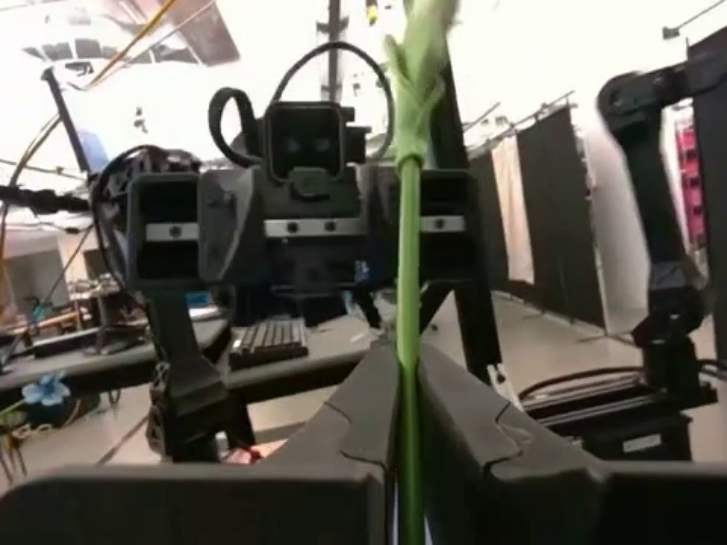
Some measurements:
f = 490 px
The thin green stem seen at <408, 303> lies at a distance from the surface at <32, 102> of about 13.0 feet.
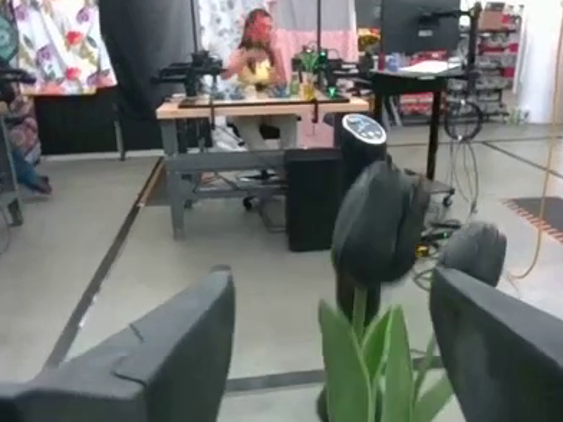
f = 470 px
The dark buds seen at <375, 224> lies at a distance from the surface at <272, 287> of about 7.6 feet.
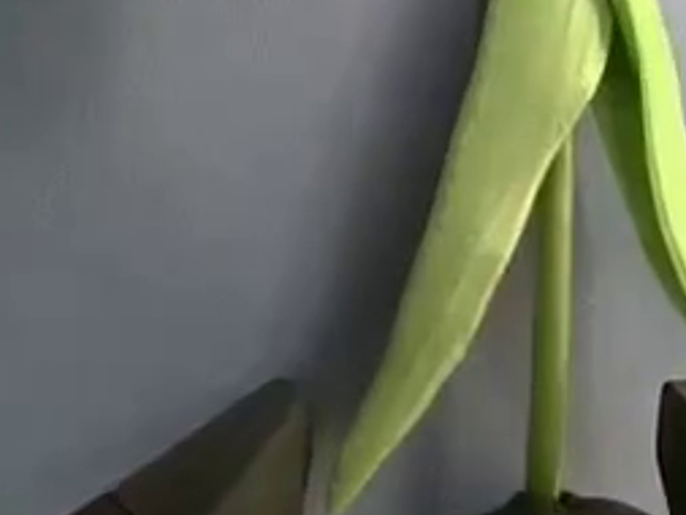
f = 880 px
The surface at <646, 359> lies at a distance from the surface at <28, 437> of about 0.3 feet.
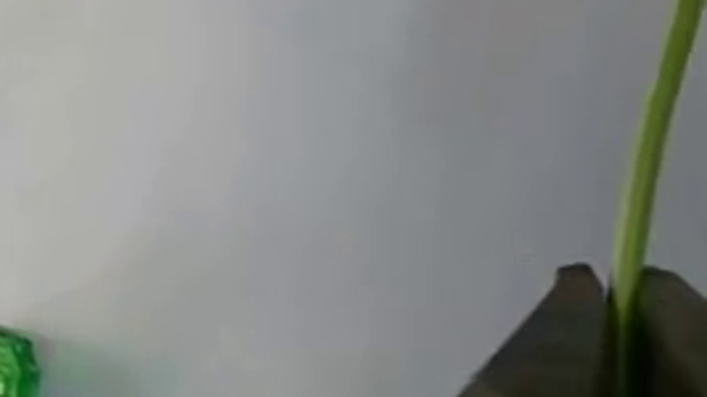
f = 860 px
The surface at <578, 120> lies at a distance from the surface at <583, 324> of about 0.4 feet.
